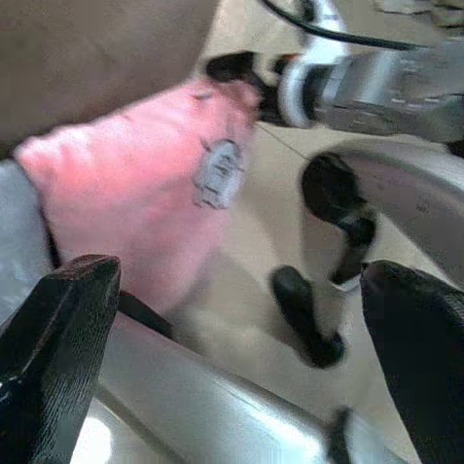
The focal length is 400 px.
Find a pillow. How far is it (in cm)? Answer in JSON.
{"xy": [137, 184], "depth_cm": 36.3}
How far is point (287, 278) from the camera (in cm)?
74.0
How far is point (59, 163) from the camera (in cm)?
31.8
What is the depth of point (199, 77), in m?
0.42
